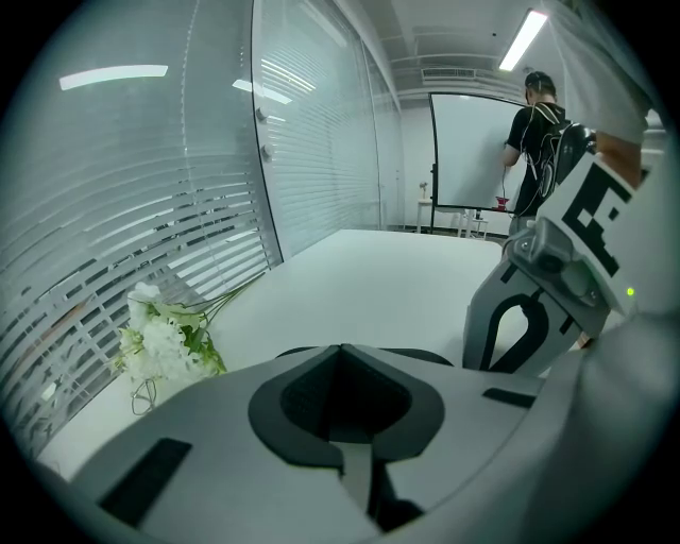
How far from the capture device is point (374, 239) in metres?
0.520

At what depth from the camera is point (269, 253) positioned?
1.246ft

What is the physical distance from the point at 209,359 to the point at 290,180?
17.27 inches

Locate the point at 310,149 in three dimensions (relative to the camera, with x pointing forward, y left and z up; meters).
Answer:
(0.443, 0.101, 0.390)

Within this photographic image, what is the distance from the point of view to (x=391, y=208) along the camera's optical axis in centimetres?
166.6

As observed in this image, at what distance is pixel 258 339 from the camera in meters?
0.189

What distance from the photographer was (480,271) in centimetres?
28.4

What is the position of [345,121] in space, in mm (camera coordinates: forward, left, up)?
(602, -18, 705)

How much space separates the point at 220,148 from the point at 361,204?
0.779m

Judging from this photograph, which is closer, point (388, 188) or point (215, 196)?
point (215, 196)

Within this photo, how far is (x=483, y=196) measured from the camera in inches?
36.37

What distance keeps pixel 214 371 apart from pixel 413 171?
345.3cm

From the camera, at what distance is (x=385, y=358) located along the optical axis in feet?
0.264

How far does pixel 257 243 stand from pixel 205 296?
6.37 inches

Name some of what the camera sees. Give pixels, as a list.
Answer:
- case (419, 356)

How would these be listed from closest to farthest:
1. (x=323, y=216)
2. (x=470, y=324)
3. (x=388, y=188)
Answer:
(x=470, y=324), (x=323, y=216), (x=388, y=188)

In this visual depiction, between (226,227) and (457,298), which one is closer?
(457,298)

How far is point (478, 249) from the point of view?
1.263 feet
